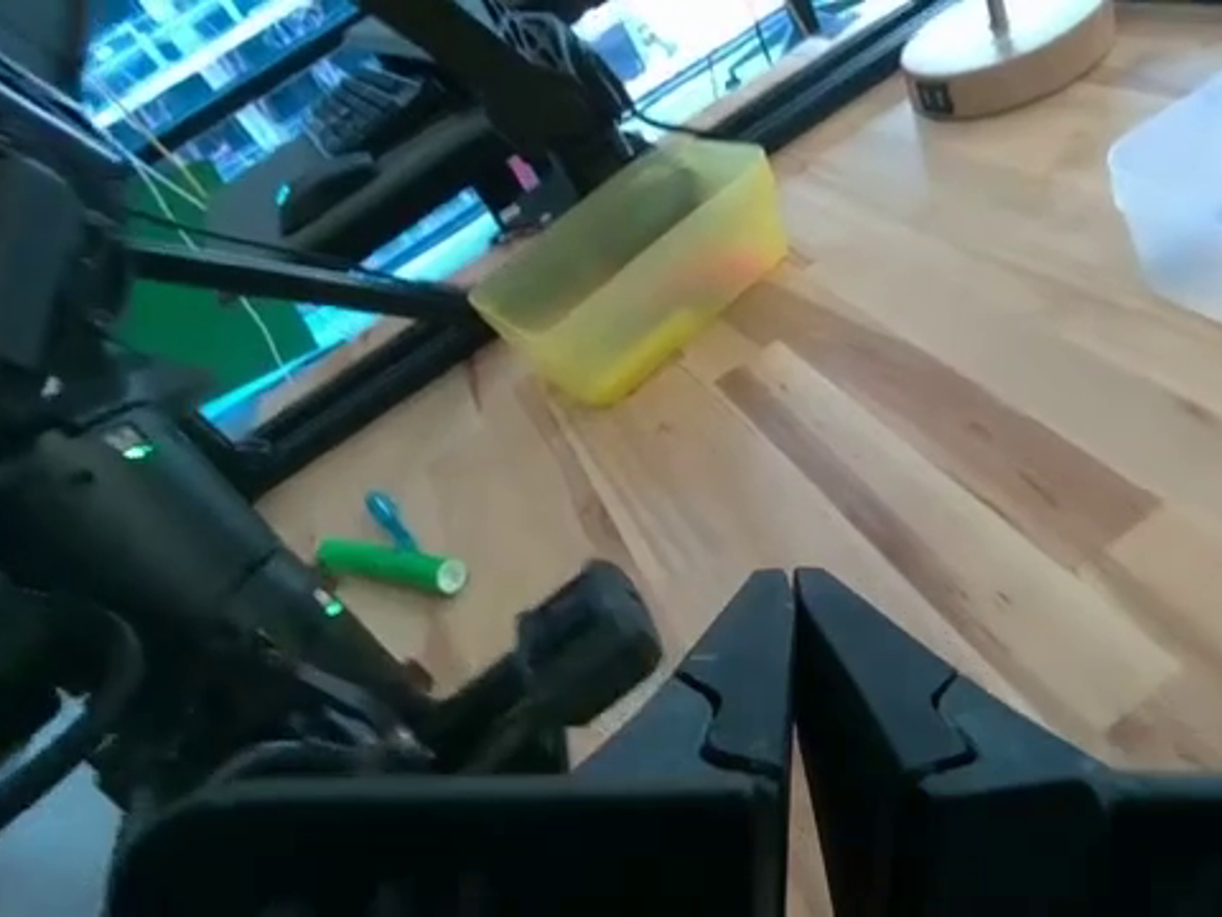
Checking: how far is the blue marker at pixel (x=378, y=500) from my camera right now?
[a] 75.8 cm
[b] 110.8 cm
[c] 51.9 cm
c
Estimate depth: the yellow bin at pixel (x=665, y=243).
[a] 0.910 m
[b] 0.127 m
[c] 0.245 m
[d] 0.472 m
d
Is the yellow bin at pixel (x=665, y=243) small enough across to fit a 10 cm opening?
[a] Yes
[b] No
b
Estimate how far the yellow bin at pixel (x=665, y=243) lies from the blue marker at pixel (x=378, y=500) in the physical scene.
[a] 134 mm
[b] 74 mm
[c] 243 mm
c
